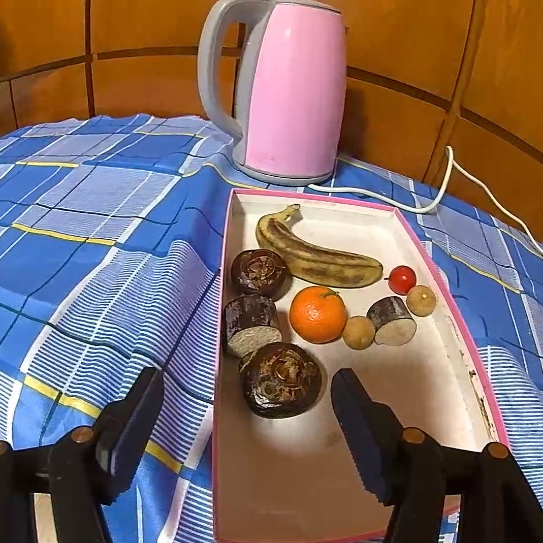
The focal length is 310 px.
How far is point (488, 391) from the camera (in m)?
0.160
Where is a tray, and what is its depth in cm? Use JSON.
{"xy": [426, 375], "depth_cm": 20.0}
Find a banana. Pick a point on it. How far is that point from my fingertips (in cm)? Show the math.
Where the fingertips would meet: pixel (245, 370), depth ≈ 13.1 cm
Banana: pixel (314, 255), depth ≈ 24.1 cm
Forward = object depth − fingertip depth = 24.1 − 13.1 = 11.0 cm
Right of the fingertips ≈ 5.4 cm
Down from the fingertips ≈ -6.1 cm
Total distance = √(forward² + right² + down²) = √(11.0² + 5.4² + (-6.1)²) = 13.7 cm
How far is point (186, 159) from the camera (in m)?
0.401
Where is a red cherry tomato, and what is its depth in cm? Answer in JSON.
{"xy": [403, 279], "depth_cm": 24.4}
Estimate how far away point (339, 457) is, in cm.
15.8
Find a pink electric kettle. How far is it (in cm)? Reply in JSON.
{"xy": [284, 87], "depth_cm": 29.2}
